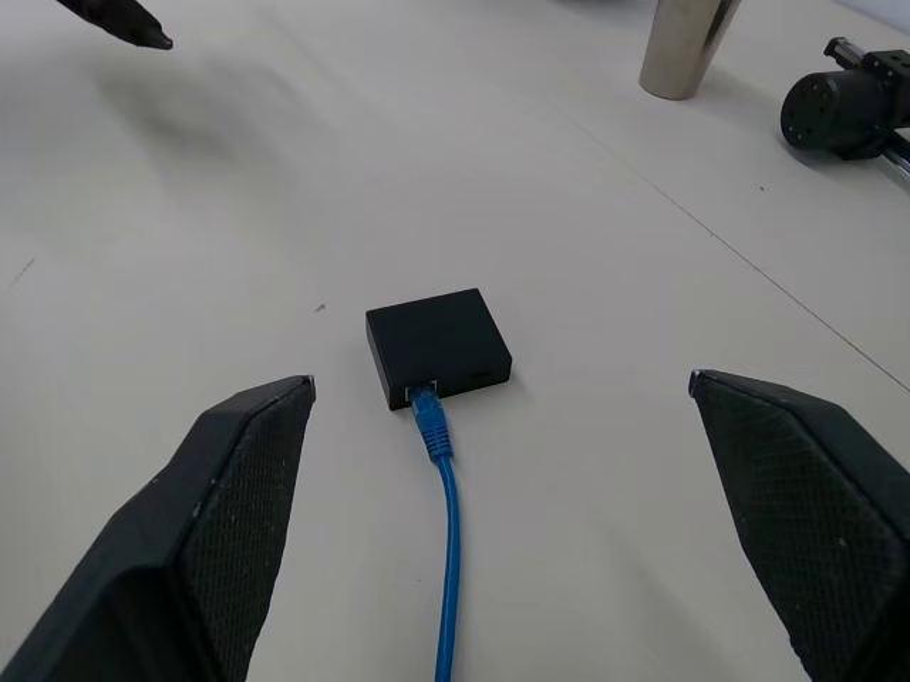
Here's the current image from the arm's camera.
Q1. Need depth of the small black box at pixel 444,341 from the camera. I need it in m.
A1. Around 0.240 m.

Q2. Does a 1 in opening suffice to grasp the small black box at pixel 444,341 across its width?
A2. No.

